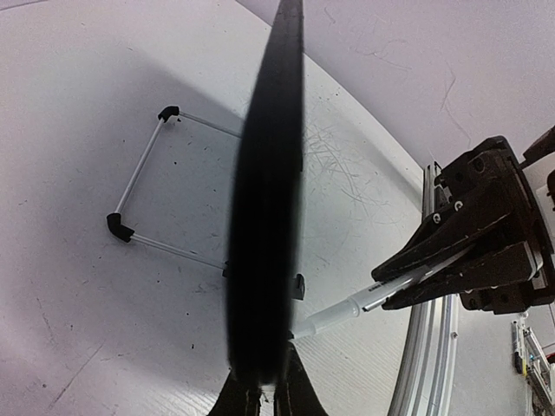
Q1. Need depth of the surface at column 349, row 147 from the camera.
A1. 49.5 cm

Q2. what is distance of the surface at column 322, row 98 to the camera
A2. 55.0 cm

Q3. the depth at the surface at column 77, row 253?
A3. 18.3 cm

